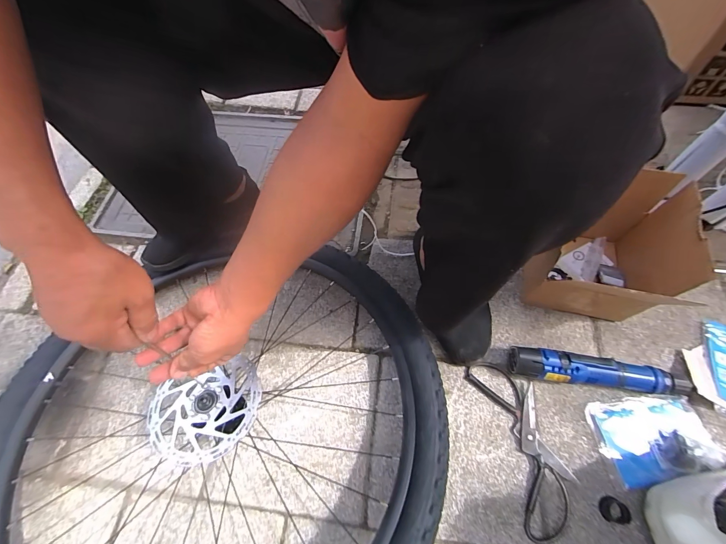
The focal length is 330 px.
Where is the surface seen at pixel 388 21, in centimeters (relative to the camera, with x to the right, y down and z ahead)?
(1.4, -14.2, 18.4)

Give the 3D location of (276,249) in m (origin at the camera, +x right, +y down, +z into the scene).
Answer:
(-0.085, -0.022, 0.317)

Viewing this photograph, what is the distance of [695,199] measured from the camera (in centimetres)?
47.5

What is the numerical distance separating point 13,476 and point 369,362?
20.73 inches

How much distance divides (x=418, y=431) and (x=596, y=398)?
315mm

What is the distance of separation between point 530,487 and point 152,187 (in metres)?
0.737

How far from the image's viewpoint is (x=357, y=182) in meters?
0.275

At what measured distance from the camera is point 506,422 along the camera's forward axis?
0.518 meters

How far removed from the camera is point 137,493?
1.622 feet

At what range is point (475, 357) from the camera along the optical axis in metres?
0.541

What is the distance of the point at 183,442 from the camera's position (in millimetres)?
435

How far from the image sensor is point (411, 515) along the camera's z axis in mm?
408

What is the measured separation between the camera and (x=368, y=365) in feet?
1.874

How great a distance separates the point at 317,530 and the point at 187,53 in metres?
0.648

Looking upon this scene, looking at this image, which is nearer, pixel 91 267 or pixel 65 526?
pixel 91 267

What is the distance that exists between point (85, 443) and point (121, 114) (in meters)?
0.516

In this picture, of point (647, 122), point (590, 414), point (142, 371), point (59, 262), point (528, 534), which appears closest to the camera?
point (647, 122)

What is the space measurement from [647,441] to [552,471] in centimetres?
16.3

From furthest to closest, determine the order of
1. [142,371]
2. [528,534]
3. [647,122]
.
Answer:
[142,371]
[528,534]
[647,122]

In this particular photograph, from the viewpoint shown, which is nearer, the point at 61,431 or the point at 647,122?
the point at 647,122

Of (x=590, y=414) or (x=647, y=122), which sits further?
(x=590, y=414)

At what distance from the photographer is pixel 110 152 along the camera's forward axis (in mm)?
421

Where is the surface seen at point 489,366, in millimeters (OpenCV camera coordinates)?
(218, 163, 562)
